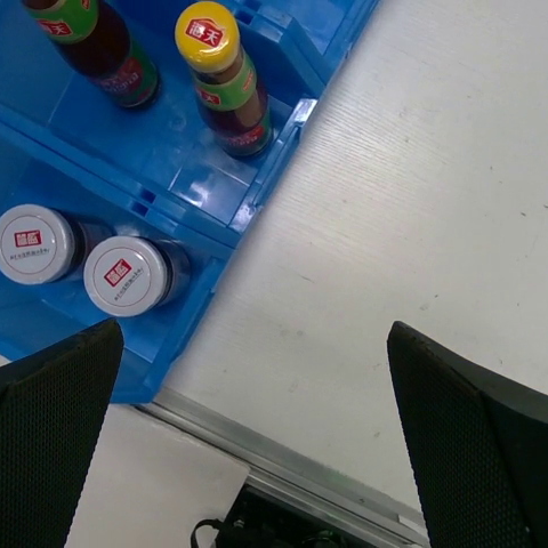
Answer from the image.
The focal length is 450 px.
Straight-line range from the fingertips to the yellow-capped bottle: 0.187 metres.
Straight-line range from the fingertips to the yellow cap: 0.168 metres.
